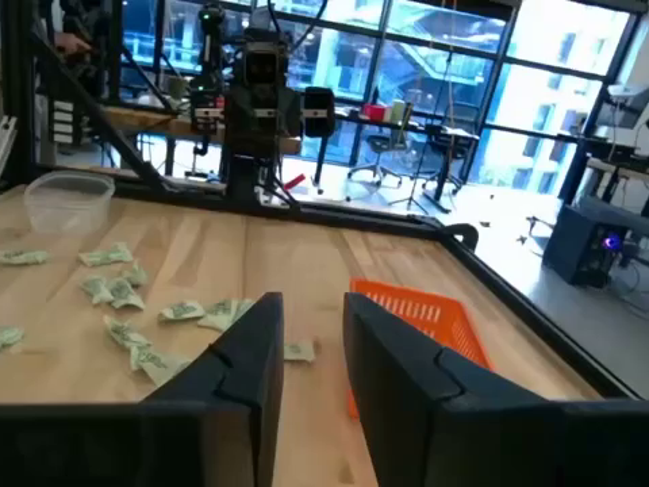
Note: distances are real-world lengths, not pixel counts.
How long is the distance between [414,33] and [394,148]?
1070 mm

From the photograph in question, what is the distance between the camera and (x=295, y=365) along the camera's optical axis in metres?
0.387

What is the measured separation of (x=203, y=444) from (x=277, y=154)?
71.3 centimetres

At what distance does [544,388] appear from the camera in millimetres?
439

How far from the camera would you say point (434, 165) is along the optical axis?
14.530 feet

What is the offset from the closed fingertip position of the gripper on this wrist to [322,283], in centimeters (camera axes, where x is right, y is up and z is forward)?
(-0.4, -3.2, 44.7)

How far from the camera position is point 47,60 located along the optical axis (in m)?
0.628

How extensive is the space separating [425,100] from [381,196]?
3.577ft

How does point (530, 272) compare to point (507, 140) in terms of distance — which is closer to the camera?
point (530, 272)

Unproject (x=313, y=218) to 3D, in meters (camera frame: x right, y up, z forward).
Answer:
(-0.022, 0.044, 0.775)

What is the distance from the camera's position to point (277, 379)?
0.084m

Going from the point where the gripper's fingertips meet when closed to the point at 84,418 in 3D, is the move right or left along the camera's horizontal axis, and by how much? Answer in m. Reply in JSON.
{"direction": "left", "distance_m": 0.019}

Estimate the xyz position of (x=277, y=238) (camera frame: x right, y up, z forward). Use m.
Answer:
(-0.073, 0.007, 0.672)

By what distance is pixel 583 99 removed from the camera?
462.3 cm

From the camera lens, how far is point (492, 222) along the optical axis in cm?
422.9

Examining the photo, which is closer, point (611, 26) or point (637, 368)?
point (637, 368)

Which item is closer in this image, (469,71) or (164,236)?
(164,236)

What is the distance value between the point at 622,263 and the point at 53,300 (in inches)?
161.85

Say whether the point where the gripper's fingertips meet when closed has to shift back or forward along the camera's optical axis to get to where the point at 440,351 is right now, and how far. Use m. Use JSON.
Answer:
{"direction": "back", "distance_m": 0.033}

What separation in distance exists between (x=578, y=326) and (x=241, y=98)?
111.20 inches

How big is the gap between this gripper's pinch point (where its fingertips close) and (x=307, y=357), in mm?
294

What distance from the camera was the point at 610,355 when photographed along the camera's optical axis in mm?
2504

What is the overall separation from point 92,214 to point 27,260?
0.440 feet

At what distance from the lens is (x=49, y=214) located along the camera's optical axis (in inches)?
20.71

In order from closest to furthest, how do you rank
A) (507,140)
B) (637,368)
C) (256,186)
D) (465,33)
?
(256,186) < (637,368) < (465,33) < (507,140)

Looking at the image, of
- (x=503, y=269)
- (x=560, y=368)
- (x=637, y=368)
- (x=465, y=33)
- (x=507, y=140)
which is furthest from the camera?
(x=507, y=140)

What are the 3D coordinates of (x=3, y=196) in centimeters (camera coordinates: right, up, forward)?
(-47.5, 6.9, 60.5)
